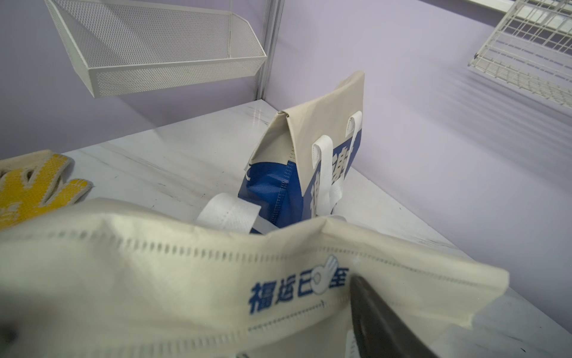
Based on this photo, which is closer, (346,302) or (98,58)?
(346,302)

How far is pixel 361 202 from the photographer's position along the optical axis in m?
0.49

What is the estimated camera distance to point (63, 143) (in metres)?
0.41

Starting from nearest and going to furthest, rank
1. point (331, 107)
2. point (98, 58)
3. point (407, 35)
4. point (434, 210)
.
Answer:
point (331, 107), point (98, 58), point (407, 35), point (434, 210)

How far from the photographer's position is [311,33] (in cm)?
54.6

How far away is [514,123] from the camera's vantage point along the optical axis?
0.36 meters

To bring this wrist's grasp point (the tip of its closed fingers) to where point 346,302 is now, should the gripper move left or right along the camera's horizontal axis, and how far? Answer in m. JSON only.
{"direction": "right", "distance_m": 0.029}

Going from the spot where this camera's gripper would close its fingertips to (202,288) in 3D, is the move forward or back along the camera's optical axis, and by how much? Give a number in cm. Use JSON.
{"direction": "back", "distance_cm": 2.8}

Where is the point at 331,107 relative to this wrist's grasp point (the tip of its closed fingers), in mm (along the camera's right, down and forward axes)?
(51, -118, 119)

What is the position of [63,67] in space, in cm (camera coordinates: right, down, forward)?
(-38.7, -17.6, 35.1)

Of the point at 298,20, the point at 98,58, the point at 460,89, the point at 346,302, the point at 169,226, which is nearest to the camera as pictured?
the point at 169,226

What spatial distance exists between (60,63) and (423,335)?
1.899 feet

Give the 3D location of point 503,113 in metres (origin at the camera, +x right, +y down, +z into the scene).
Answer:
(0.403, -0.104, 0.364)

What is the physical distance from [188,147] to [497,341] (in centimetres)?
69.0

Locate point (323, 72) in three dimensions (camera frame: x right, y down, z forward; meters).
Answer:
(0.113, -0.268, 0.562)

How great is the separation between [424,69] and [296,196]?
1.340ft

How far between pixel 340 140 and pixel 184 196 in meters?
0.30

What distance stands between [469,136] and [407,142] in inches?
4.26

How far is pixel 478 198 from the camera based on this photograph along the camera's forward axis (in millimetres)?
429

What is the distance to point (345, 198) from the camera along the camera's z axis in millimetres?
482

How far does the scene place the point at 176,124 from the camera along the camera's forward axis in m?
0.51

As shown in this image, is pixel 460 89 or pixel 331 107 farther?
pixel 460 89

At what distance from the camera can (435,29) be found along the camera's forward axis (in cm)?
38.4

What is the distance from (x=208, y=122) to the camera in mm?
550

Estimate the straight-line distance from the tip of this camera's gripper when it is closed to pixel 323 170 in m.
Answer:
0.15

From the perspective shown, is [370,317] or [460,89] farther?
[460,89]

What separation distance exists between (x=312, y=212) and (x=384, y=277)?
0.518ft
